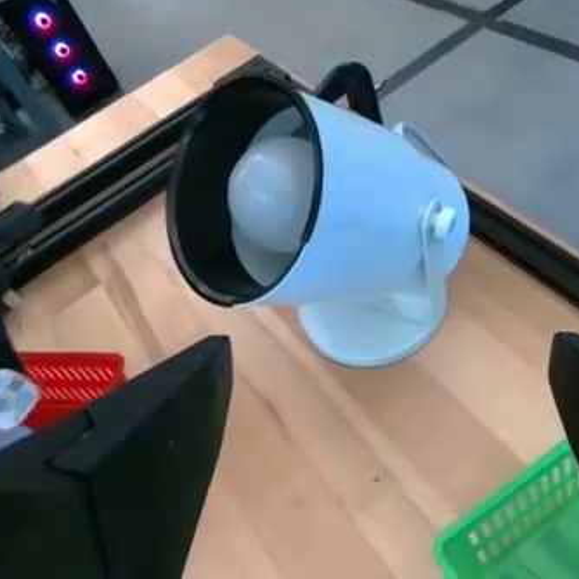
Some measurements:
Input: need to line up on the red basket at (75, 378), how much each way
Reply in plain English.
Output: Slide 19.2 cm to the left and 14.9 cm down.
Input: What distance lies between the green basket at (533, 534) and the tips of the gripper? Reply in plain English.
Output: Estimated at 23.0 cm.
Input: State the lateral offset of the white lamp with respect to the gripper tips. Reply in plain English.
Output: 2.2 cm to the left.
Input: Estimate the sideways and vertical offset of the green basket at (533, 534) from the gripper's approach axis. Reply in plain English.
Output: In gripper coordinates, pointing the fingers straight at the green basket at (533, 534) calls for a shift of 8.6 cm to the right and 17.5 cm down.
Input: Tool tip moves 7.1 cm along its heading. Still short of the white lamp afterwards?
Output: Yes
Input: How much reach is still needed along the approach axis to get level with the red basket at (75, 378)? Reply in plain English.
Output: 22.9 cm along the approach axis.
